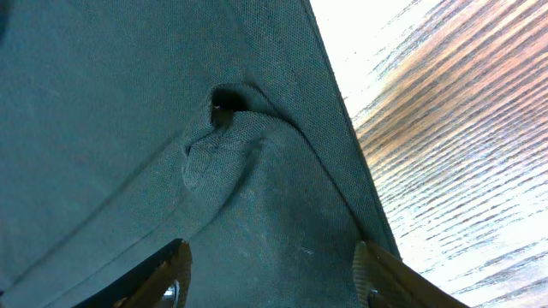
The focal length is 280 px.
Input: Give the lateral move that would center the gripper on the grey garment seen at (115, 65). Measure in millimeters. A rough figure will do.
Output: left 95
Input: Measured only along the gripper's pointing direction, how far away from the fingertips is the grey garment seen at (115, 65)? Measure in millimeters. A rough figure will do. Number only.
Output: 101
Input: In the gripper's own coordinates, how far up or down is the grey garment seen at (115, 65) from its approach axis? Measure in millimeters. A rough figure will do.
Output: up 50
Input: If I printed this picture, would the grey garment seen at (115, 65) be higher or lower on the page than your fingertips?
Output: higher
